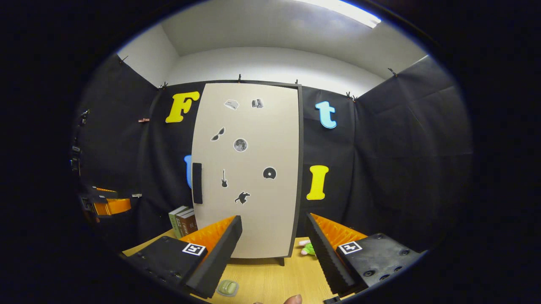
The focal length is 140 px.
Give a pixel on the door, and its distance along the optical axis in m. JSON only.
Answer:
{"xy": [253, 139], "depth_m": 0.404}

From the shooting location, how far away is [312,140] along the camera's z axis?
0.974 meters

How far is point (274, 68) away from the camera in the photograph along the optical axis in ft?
3.505

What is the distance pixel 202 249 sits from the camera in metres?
0.062

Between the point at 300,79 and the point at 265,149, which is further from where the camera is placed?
the point at 300,79

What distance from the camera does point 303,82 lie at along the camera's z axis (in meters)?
1.056

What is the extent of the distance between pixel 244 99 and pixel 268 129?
0.142 m

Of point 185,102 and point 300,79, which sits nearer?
point 185,102

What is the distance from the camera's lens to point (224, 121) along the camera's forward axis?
38.5cm

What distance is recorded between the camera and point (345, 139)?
1.014 meters

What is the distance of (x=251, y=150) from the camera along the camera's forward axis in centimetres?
40.1

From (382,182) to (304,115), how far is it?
2.612ft

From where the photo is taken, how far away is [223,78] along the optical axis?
0.933 meters

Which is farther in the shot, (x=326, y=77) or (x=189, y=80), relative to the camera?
(x=326, y=77)

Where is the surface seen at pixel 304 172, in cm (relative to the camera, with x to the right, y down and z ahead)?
(24.2, 14.5, 95.0)

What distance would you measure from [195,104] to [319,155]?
102.6 centimetres

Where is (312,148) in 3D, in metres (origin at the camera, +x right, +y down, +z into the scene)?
(0.313, -0.057, 0.974)

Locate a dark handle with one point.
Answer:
[197, 183]

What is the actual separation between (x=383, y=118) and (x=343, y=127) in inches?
15.02

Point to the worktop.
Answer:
[270,278]
